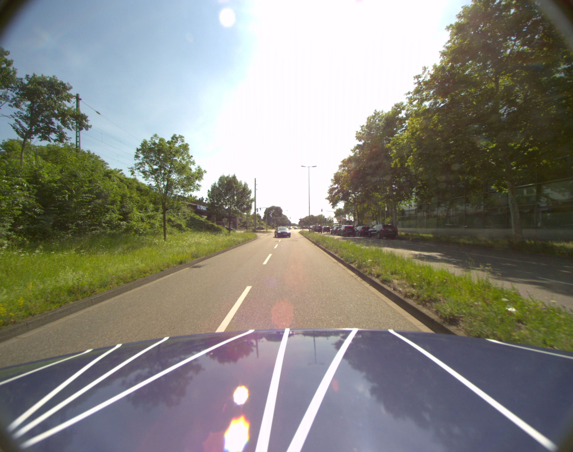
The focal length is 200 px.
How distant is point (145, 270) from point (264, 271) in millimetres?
3730

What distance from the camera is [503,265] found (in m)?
8.24

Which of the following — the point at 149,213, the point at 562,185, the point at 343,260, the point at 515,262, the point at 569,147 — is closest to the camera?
the point at 343,260

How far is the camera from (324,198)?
1805 inches

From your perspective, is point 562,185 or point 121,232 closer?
point 121,232

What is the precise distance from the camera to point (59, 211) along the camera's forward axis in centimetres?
1007

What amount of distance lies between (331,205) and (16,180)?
43286 millimetres

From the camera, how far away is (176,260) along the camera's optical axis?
317 inches

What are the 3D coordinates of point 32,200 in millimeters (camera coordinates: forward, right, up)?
(9445, -11981, 1306)

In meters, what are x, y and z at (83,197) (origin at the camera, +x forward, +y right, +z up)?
(10.76, -10.94, 1.65)

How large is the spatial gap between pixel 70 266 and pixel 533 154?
22811 millimetres

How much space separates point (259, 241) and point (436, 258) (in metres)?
16.5

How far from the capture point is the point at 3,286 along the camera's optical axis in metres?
4.52

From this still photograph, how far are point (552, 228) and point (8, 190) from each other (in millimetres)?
37210

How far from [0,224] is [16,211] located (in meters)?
0.79

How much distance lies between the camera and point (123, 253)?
9.36m

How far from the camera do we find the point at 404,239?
22784mm

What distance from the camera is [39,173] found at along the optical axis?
10213mm

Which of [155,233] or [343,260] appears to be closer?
[343,260]

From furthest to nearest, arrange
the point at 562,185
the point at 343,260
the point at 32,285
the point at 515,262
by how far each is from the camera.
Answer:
1. the point at 562,185
2. the point at 515,262
3. the point at 343,260
4. the point at 32,285

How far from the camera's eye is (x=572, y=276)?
6508mm

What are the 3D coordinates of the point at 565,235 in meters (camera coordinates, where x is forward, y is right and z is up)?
(17.53, 24.22, -0.66)

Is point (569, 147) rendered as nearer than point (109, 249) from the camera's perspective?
No
